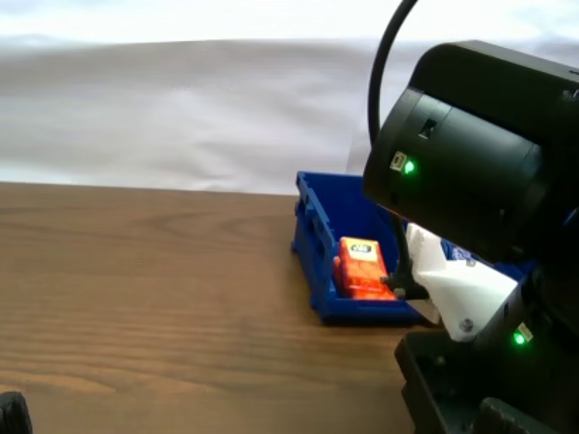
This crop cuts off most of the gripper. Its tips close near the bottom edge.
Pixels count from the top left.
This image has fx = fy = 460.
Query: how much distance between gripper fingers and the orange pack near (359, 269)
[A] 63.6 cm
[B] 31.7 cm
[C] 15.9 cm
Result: B
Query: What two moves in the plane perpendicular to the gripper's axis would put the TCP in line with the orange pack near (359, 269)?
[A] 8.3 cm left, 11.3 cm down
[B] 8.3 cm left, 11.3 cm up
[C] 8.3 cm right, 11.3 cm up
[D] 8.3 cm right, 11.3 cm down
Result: D
